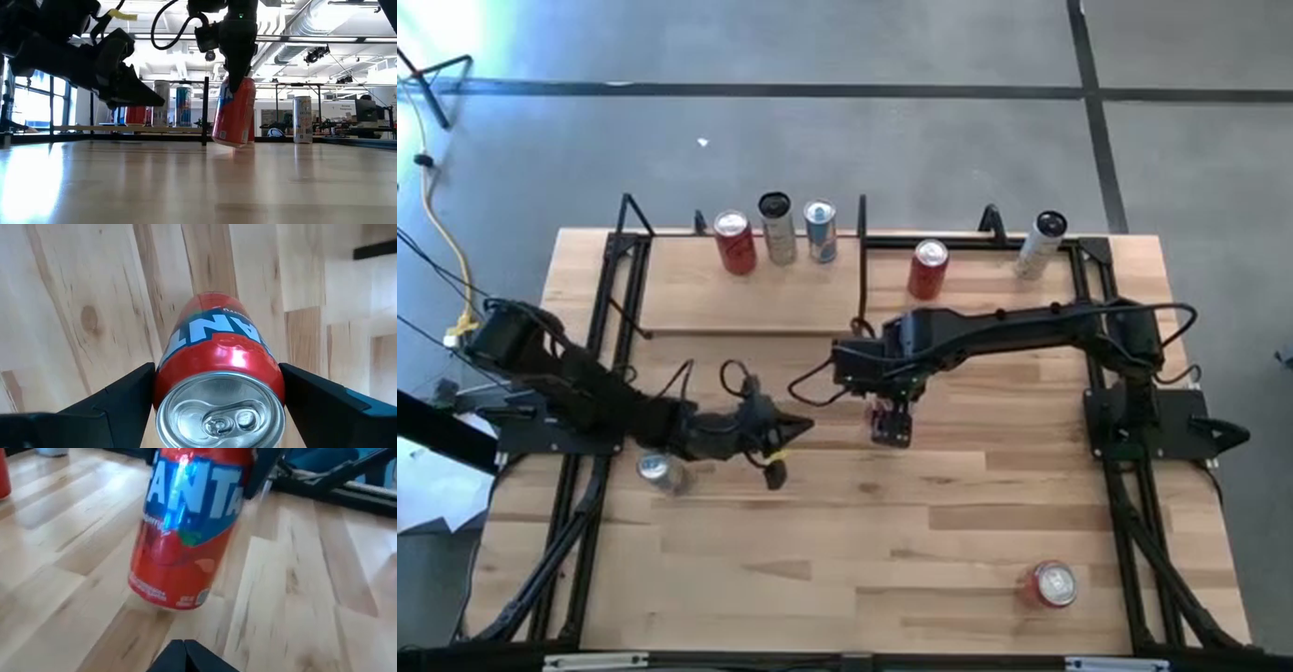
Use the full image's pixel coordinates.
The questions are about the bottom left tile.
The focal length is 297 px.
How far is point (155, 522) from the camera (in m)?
0.188
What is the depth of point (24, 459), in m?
0.482
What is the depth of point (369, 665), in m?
0.227
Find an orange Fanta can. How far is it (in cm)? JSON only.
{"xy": [185, 522], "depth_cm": 17.8}
